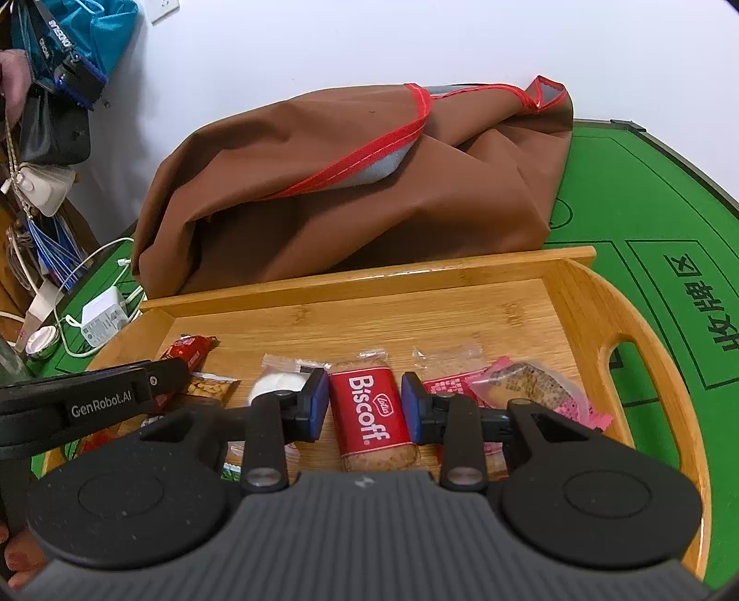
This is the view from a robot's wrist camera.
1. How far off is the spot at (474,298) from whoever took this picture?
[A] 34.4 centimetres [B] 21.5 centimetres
[B]
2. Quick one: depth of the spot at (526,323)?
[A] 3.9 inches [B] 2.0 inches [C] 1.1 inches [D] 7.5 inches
[D]
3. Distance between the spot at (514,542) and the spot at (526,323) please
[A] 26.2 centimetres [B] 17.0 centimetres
[B]
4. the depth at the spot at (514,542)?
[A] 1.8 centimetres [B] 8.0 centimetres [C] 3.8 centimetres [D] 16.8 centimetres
[C]
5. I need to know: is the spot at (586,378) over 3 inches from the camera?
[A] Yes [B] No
[A]
